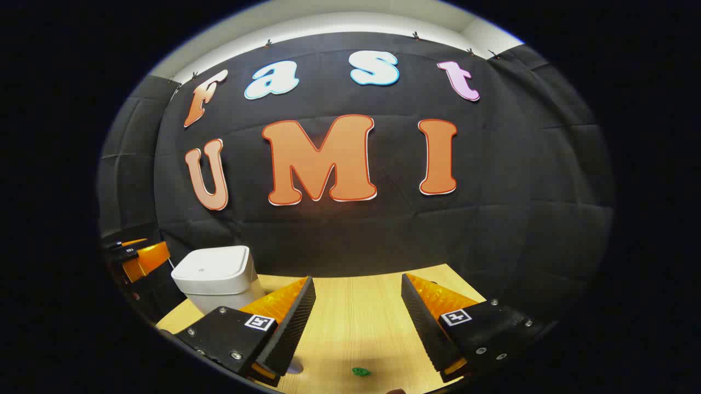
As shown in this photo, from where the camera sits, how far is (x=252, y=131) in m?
0.500

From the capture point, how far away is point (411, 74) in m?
0.498

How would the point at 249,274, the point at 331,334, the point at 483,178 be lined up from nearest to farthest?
the point at 249,274 < the point at 331,334 < the point at 483,178

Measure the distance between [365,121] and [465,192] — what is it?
0.486 m

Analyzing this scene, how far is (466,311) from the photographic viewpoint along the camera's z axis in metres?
0.062

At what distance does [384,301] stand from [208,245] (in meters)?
0.742

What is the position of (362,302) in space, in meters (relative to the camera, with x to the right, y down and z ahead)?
(0.038, 0.408, 0.533)

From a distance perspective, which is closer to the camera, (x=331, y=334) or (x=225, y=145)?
(x=331, y=334)

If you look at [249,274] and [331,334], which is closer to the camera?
[249,274]

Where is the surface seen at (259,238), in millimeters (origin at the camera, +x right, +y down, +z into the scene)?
(-347, 156, 591)

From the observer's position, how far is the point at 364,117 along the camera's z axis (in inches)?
20.16

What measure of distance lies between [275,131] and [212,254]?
1.557 feet

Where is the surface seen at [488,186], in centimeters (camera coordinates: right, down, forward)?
(60.0, -7.5, 59.7)

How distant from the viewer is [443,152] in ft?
1.809

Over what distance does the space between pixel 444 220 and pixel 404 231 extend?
172 mm

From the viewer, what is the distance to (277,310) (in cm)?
8.6

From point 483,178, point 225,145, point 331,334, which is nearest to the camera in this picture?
point 331,334

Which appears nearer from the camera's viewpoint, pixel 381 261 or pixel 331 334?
pixel 331 334

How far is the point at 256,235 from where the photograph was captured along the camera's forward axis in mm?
584

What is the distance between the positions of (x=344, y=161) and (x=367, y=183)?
4.19 inches

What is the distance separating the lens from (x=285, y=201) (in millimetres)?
559

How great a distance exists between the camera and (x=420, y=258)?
2.171 ft

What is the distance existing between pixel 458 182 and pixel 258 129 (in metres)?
0.761
